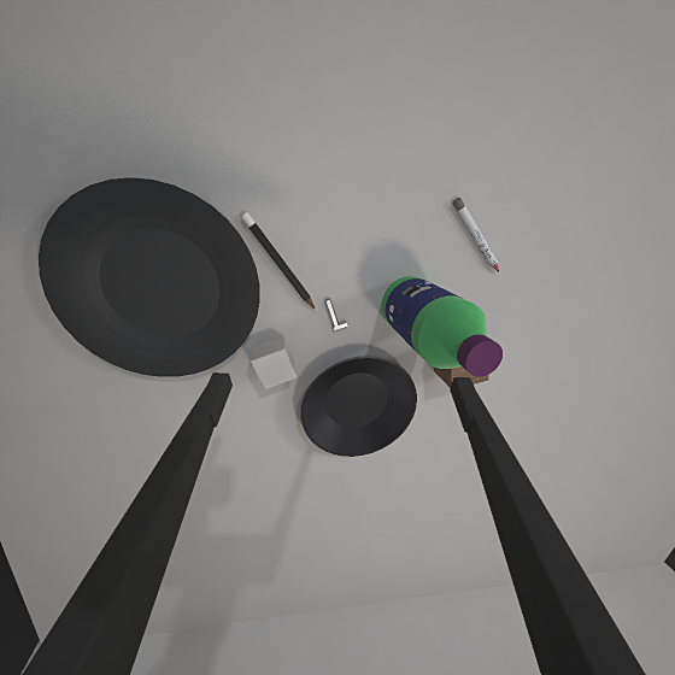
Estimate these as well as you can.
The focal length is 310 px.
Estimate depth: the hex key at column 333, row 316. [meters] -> 0.354 meters
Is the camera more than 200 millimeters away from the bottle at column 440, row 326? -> yes
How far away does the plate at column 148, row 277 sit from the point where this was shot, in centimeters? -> 30.8 centimeters
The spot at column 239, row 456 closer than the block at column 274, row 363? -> no
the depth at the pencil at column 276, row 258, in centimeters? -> 31.8 centimeters
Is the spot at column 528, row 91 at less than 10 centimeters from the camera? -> no
